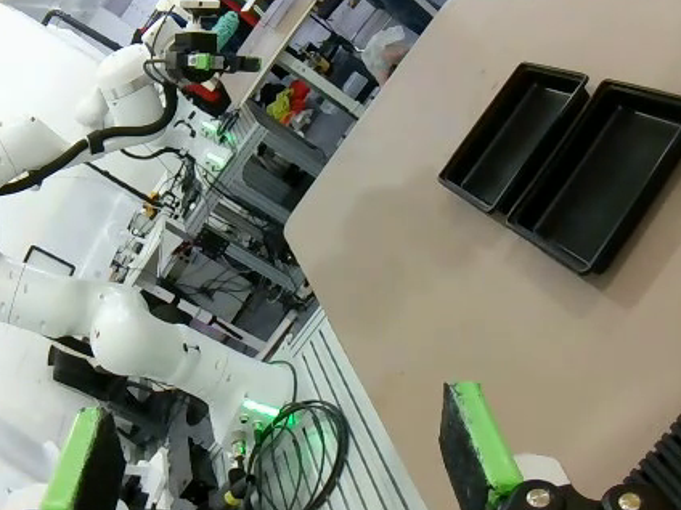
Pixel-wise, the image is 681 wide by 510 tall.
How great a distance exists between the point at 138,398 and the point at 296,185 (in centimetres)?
166.1

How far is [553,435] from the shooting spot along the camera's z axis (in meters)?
0.43

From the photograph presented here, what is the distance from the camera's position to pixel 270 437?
101.0 centimetres

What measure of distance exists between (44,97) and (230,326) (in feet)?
7.23

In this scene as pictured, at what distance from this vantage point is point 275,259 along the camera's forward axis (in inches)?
116.78

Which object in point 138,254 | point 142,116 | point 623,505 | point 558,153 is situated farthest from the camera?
point 138,254

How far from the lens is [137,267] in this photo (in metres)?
2.48

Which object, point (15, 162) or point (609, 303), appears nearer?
point (609, 303)

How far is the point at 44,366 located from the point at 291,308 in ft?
5.55

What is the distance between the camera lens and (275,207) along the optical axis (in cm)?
263.6

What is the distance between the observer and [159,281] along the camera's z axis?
2.84 metres

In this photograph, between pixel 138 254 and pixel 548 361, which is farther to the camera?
pixel 138 254

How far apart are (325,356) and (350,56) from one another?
252.7 cm

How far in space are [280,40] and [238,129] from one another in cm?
52.6

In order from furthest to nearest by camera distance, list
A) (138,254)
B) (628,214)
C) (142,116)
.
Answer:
(138,254)
(142,116)
(628,214)

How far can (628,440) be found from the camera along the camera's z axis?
0.38 metres

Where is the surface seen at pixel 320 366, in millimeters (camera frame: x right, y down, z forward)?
(-36, 204, 1055)

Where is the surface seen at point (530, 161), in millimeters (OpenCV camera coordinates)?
(202, -99, 592)

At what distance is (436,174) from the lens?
2.596 feet

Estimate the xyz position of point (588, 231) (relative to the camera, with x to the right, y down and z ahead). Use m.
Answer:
(0.230, -0.022, 0.508)

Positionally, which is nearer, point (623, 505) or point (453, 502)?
point (623, 505)

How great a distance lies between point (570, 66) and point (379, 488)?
0.61 meters

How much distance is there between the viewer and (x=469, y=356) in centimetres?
56.1
